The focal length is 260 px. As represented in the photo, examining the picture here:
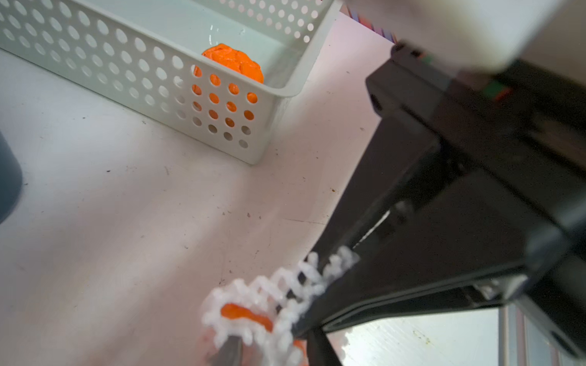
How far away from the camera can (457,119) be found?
0.07 metres

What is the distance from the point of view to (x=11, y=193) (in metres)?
0.14

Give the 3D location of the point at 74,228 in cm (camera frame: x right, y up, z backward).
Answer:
(-14.5, -2.8, -15.9)

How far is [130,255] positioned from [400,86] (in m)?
0.18

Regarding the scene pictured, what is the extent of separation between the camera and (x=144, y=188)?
19.2 cm

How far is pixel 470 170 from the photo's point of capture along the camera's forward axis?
0.07 meters

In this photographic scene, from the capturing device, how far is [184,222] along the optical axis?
0.613ft

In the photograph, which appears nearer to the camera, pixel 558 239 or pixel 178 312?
pixel 558 239

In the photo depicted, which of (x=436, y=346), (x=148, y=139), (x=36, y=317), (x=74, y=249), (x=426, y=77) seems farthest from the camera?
(x=148, y=139)

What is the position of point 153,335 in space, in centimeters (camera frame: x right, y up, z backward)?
(-8.1, -8.3, -14.1)

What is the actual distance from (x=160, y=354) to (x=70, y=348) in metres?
0.05

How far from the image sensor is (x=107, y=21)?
174mm

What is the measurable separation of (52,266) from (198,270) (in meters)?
0.09

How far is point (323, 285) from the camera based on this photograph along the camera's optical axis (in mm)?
90

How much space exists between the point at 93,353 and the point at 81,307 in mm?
25

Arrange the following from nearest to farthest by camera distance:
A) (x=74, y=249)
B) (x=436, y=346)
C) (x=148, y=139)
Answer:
(x=74, y=249) → (x=436, y=346) → (x=148, y=139)

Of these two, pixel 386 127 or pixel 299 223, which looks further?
pixel 299 223

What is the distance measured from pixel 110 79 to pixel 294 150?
17.5 centimetres

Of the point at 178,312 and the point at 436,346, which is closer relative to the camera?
the point at 178,312

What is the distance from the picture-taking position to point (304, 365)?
0.301 feet

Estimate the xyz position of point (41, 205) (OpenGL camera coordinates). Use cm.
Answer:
(-16.9, -1.4, -16.0)

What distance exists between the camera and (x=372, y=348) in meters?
0.18

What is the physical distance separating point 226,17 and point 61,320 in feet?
1.30
